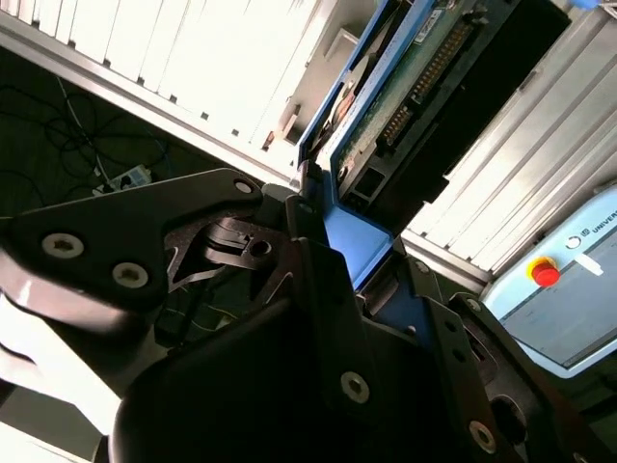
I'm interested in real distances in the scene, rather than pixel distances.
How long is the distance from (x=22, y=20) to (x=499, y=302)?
0.663 meters

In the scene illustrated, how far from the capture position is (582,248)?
18.65 inches

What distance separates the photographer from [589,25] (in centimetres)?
38.2

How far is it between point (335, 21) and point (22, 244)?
395mm

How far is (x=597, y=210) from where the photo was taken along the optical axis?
446mm

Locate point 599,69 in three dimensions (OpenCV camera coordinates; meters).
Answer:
(0.311, -0.170, 0.402)

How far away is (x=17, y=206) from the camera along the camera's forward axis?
141.6 centimetres

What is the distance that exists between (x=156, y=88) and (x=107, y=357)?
1.408 ft

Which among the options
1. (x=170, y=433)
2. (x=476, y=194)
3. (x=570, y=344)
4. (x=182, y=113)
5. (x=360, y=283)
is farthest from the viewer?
(x=570, y=344)

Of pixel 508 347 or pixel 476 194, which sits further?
pixel 476 194

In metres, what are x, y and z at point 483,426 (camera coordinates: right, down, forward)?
(0.034, 0.039, 0.074)

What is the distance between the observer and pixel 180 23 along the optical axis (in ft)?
1.297

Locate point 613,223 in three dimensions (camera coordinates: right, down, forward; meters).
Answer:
(0.369, -0.008, 0.455)

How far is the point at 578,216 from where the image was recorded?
453mm

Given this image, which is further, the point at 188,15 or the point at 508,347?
the point at 188,15

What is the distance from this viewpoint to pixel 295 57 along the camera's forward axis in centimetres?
40.8

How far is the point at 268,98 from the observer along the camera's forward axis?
431 millimetres

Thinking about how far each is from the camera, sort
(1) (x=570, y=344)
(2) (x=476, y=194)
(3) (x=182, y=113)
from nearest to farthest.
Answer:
(3) (x=182, y=113) < (2) (x=476, y=194) < (1) (x=570, y=344)

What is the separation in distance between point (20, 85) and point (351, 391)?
156.5 centimetres

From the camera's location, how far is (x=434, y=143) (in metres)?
0.117

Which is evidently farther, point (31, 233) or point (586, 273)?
point (586, 273)

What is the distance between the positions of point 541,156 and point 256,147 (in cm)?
34.1

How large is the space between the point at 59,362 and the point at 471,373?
8.4cm
